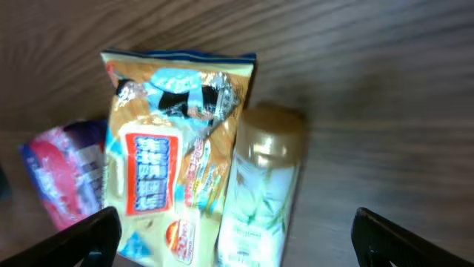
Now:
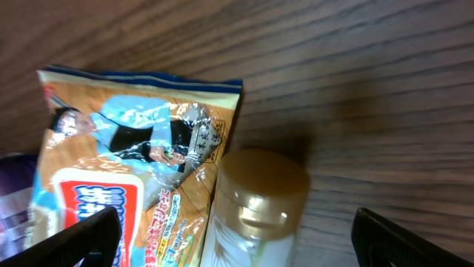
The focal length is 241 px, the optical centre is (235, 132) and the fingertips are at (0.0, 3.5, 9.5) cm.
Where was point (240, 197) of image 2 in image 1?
[253, 136]
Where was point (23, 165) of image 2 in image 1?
[88, 128]
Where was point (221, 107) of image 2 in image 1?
[239, 75]
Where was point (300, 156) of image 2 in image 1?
[301, 112]
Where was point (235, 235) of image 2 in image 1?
[250, 166]
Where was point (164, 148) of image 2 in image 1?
[197, 108]
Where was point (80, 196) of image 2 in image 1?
[138, 145]
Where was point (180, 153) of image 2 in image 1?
[209, 112]
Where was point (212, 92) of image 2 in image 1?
[232, 64]
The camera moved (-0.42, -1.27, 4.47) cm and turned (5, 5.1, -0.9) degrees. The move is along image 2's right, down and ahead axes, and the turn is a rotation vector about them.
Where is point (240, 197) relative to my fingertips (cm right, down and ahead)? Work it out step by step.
In image 1: (253, 136)
Lens distortion: small
With the camera's turn undone = (253, 136) rotated by (-5, -5.1, 0.9) degrees = (231, 157)
Parallax in y = 157 - 197 = -40 px
Pixels from centre = 157 - 132 = 25 px
Depth = (focal length * move down - pixels from centre * move ahead) / parallax = (241 * (-1.27) - 25 * 4.47) / (-40) = (-306.07 - 111.75) / (-40) = -417.82 / (-40) = 10.4 cm
Right of the camera = (x - centre x) * depth / focal length = (240 - 235) * 10.4 / 241 = 0.2 cm
Down from the camera = (y - centre y) * depth / focal length = (197 - 132) * 10.4 / 241 = 2.8 cm
From the fingertips = (right, down, depth) - fingertips = (0.2, 2.8, 10.4) - (0.0, 3.5, 9.5) = (0.2, -0.7, 0.9) cm
Between the fingers? maybe
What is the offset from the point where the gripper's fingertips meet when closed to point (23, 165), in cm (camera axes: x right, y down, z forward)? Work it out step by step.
In image 1: (88, 128)
Lens distortion: small
With the camera's turn undone = (88, 128) rotated by (-5, -5.1, 0.9) degrees = (56, 147)
Parallax in x = 56 - 23 = 33 px
Pixels from centre = 56 - 235 = -179 px
Depth = (focal length * move right - pixels from centre * move ahead) / parallax = (241 * (-0.42) - (-179) * 4.47) / 33 = (-101.22 - (-800.13)) / 33 = 698.91 / 33 = 21.2 cm
Right of the camera ~ -18.9 cm
Down from the camera ~ 2.9 cm
From the fingertips = (right, down, depth) - fingertips = (-18.9, 2.9, 21.2) - (0.0, 3.5, 9.5) = (-18.9, -0.6, 11.7) cm
Between the fingers? no
